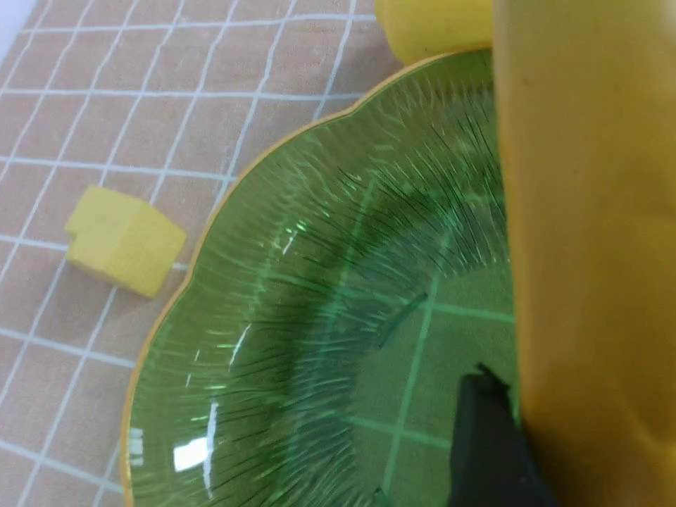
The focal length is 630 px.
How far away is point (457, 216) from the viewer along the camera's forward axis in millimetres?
251

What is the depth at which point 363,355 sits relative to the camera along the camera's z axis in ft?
0.81

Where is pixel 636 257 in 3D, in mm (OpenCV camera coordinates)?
(36, 0, 76)

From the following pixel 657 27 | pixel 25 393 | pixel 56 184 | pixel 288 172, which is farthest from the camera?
pixel 56 184

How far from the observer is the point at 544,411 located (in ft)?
0.29

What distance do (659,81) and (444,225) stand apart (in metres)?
0.18

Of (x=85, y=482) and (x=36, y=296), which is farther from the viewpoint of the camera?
(x=36, y=296)

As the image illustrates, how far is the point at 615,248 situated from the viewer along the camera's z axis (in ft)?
0.25

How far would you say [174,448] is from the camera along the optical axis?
22.6cm

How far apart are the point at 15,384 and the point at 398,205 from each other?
0.711 ft

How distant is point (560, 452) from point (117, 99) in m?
0.37

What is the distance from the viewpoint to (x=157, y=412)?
229 mm

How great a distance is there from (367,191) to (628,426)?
0.18 meters

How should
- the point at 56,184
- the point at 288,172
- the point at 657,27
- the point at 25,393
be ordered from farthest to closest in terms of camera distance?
the point at 56,184 → the point at 25,393 → the point at 288,172 → the point at 657,27

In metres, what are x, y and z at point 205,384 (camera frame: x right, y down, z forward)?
(-0.050, 0.050, 0.240)

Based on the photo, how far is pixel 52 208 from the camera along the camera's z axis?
0.37 metres

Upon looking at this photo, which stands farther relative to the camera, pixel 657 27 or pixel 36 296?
pixel 36 296

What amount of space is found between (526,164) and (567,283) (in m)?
0.02

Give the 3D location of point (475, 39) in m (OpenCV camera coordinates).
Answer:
(0.051, -0.080, 0.238)

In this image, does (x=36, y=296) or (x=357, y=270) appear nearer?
(x=357, y=270)

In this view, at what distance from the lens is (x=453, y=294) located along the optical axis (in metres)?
0.24

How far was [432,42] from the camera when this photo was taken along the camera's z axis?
0.25 meters

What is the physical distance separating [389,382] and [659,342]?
163 millimetres
